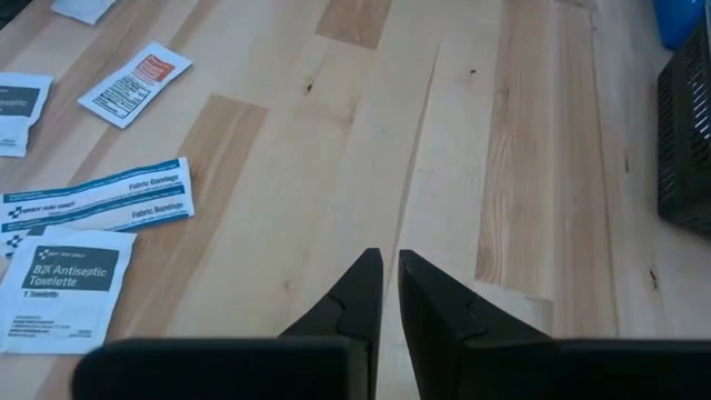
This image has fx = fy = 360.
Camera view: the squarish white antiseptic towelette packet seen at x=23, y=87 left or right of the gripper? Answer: left
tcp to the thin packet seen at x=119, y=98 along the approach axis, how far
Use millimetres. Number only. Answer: 127
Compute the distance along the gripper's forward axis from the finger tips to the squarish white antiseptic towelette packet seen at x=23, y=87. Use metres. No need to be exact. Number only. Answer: 0.12
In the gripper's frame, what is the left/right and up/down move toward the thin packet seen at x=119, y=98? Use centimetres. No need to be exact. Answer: left: 15 / up: 4
